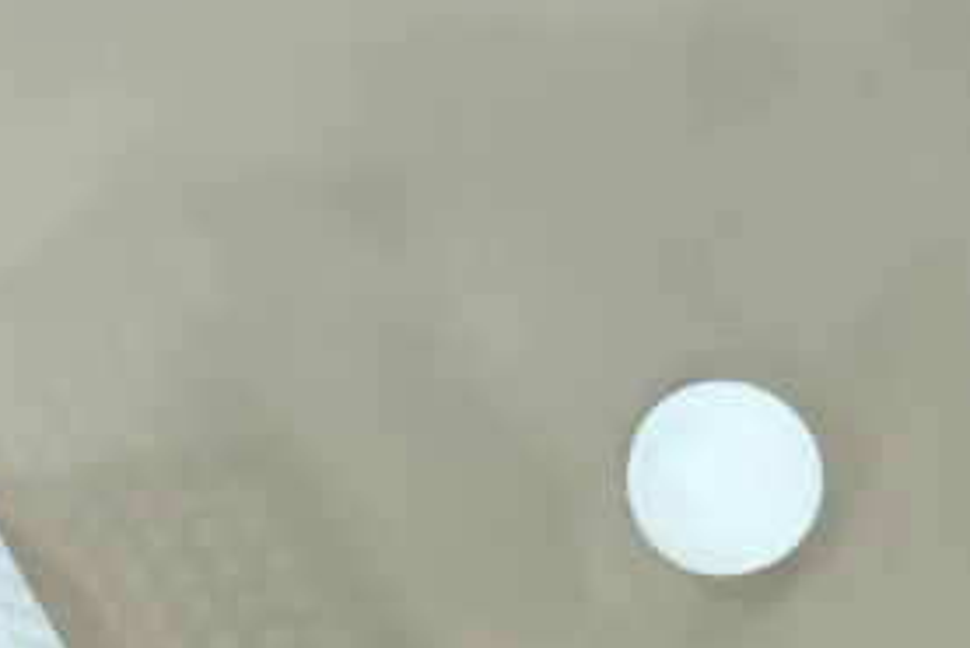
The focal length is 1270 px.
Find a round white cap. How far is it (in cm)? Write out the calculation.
Position in the image: (726, 471)
Opposite edges: (628, 478), (821, 478)
Size in the image = 821 - 628 = 193 px
Real size ≈ 5.4 cm
Distance = focal length · real size / size in the image = 1270 · 5.4 / 193 = 35.5 cm
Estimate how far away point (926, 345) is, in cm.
34.4
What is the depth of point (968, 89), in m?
0.359
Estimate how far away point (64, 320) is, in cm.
38.3
